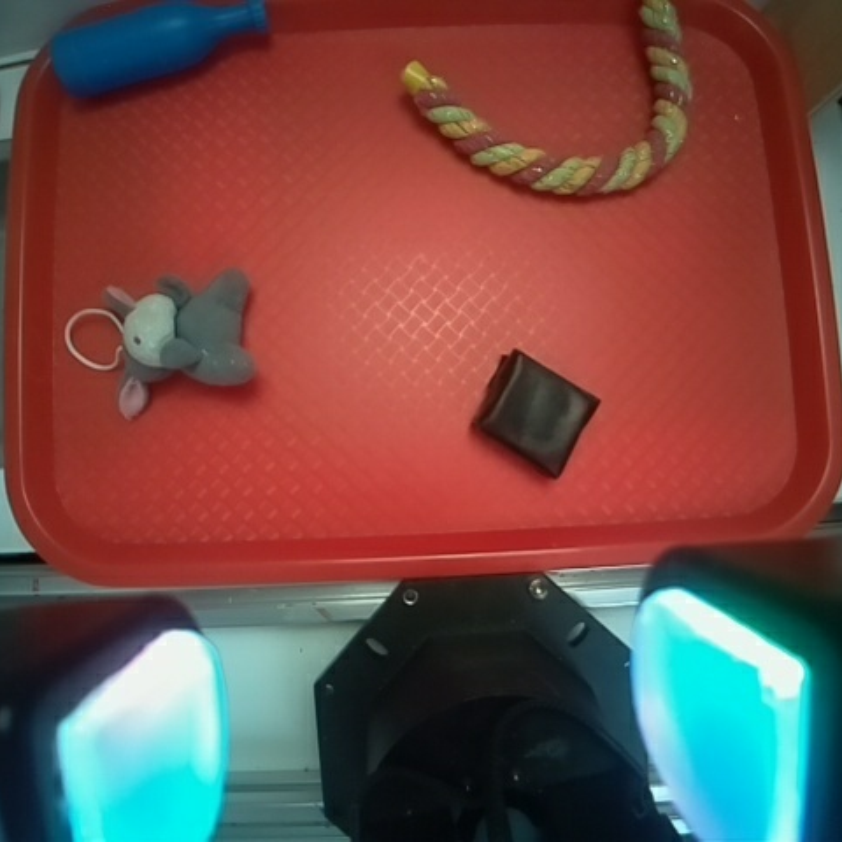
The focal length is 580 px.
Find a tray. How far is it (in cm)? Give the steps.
Pixel: (425, 527)
Edges: (7, 303), (826, 268)
Apparent span = √((826 - 7)² + (303 - 268)²) = 820 px
Actual span ≈ 39.8 cm
Depth = focal length × actual span / apparent span = 580 × 39.8 / 820 = 28.2 cm
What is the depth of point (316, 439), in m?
0.276
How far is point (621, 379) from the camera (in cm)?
28.2
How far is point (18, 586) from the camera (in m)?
0.280
